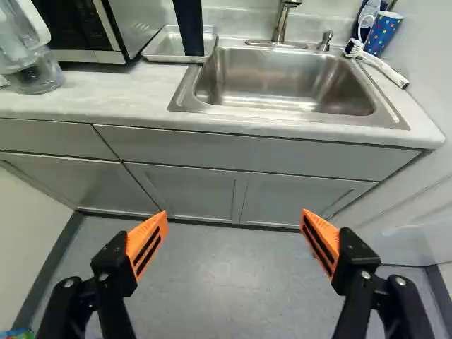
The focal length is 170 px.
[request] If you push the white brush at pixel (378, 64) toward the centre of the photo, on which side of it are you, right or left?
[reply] right
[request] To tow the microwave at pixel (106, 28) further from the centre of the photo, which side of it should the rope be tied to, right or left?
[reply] left
